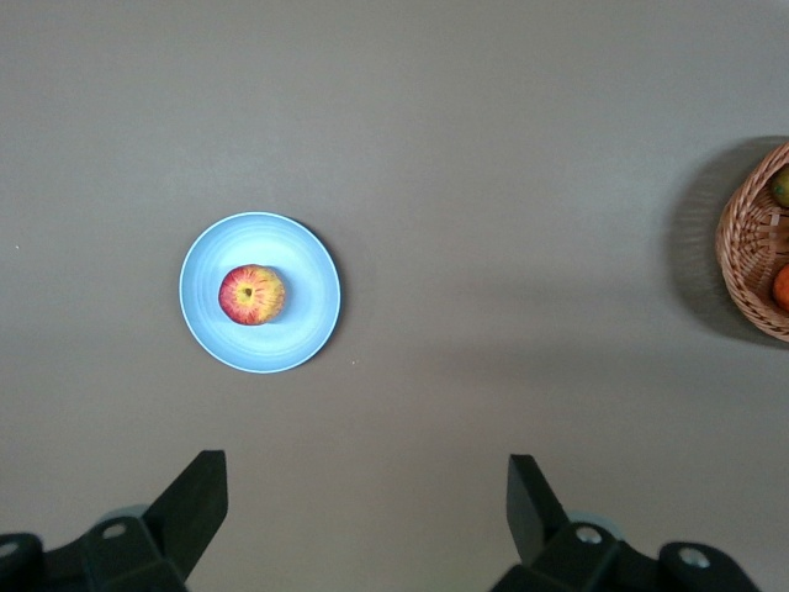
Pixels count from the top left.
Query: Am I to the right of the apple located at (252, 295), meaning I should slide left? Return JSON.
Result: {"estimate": true}
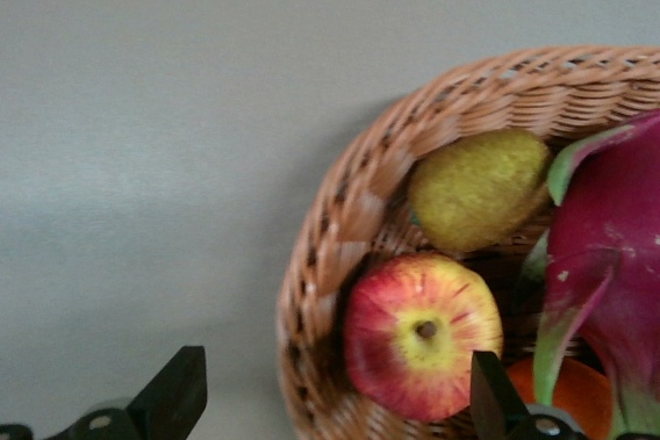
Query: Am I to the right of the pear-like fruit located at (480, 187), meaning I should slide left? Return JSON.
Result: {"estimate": false}
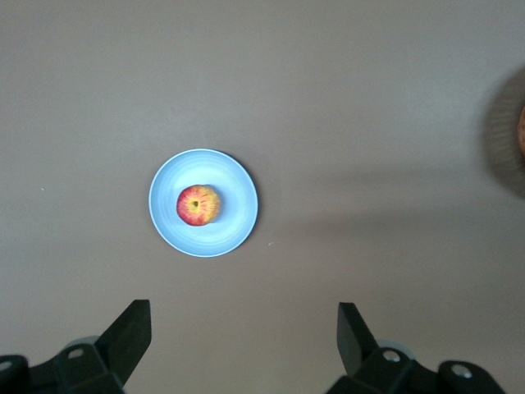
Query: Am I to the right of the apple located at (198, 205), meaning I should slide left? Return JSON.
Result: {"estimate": true}
